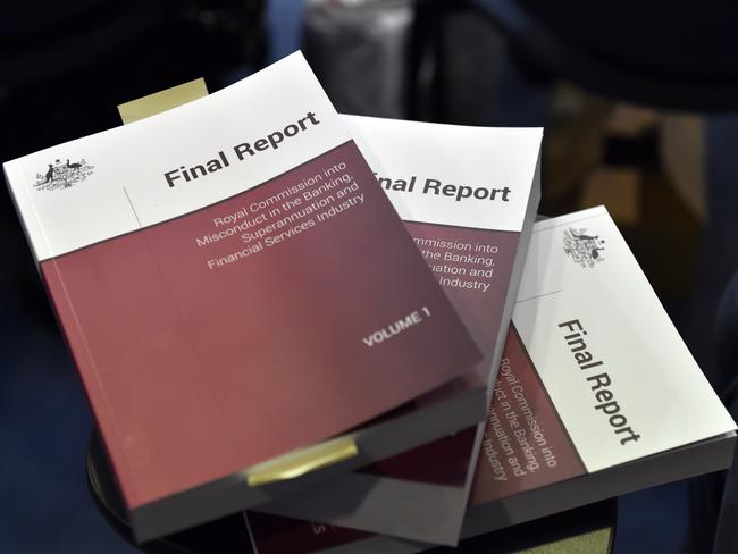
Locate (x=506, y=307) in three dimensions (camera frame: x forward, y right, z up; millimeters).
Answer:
(640, 91, -20)

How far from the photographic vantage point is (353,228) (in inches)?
24.2

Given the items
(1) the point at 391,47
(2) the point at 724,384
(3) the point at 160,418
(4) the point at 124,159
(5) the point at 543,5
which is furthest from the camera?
(1) the point at 391,47

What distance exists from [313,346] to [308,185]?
123mm

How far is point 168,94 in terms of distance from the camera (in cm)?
70

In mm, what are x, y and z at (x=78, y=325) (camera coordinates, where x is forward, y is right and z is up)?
(583, -174, -29)

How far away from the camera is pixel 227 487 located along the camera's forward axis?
53 centimetres

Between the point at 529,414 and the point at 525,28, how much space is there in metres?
0.67

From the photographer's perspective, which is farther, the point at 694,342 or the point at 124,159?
the point at 694,342

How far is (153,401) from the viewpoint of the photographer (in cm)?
55

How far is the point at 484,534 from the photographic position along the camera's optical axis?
657 millimetres

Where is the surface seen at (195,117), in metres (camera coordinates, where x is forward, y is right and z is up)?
(0.68, -0.12, 0.11)

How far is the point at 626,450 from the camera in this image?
61 centimetres

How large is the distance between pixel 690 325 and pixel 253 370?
1.07 metres

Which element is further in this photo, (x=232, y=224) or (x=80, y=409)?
(x=80, y=409)

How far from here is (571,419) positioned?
0.63 meters

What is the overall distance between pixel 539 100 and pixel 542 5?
636 mm

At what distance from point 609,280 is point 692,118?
1.11m

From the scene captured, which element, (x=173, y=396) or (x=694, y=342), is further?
(x=694, y=342)

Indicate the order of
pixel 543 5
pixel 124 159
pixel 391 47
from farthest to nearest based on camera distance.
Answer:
1. pixel 391 47
2. pixel 543 5
3. pixel 124 159

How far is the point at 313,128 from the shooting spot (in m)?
0.67

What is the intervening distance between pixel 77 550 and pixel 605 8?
3.13ft

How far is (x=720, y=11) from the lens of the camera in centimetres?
102
